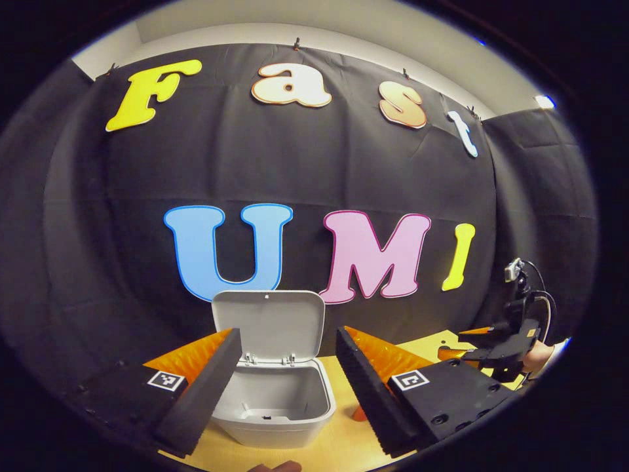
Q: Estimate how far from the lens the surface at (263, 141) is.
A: Approx. 49.7cm
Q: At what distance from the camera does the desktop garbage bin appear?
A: Approx. 36.7cm
